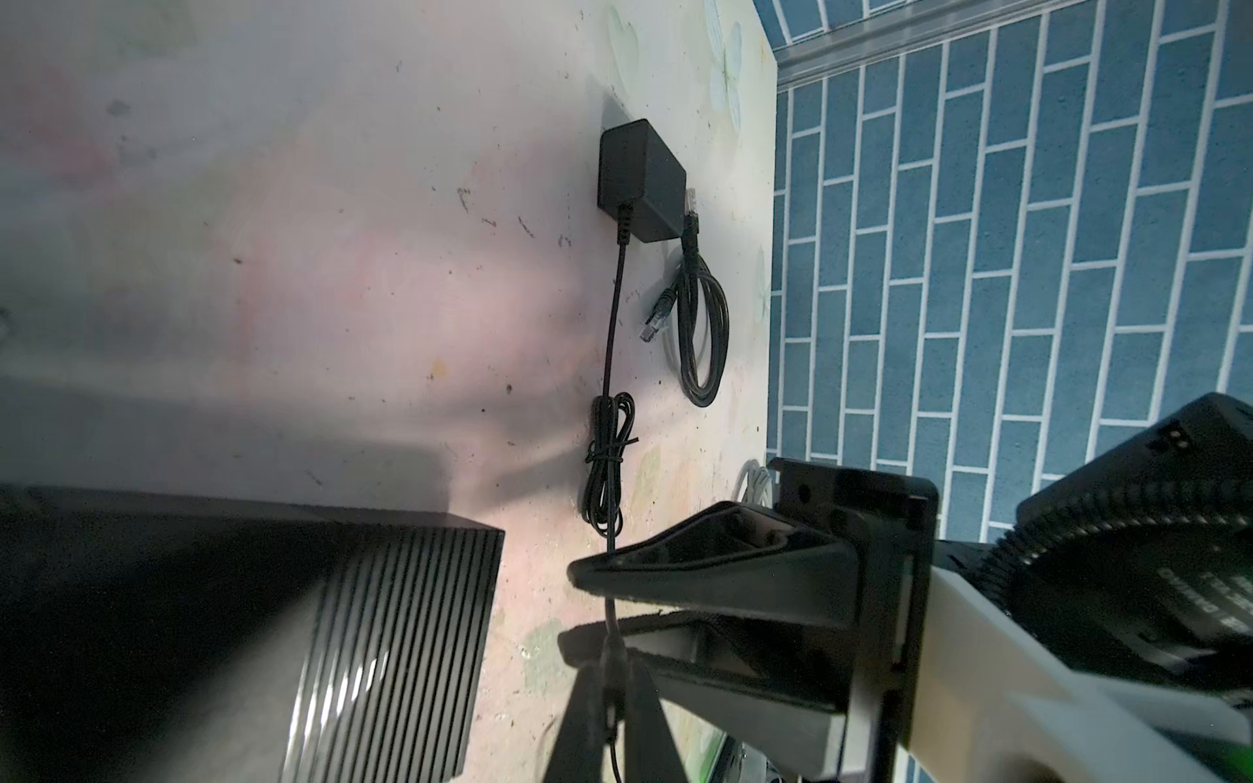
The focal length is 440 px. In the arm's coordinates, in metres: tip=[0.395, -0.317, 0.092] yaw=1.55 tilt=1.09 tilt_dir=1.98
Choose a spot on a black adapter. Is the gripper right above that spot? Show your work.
Black adapter: pixel (640, 179)
Spot straight below the gripper: (446, 622)
Gap right in the picture ≈ 0.112 m
Gap up in the picture ≈ 0.147 m
Picture right, in the arm's axes = (cos(yaw), sin(yaw)) = (cos(1.55), sin(1.55)) = (0.021, 1.000)
Picture up, in the arm's axes = (-sin(yaw), cos(yaw)) = (-1.000, 0.021)
Move = gap right · picture right + gap up · picture up = 0.112 · (0.021, 1.000) + 0.147 · (-1.000, 0.021) = (-0.145, 0.115) m
New position = tip + move = (0.395, -0.317) + (-0.145, 0.115) = (0.250, -0.202) m
Length of the move = √((-0.145)² + 0.115²) = 0.185 m
Lined up (within 0.02 m)? 0.185 ≥ 0.02, so no
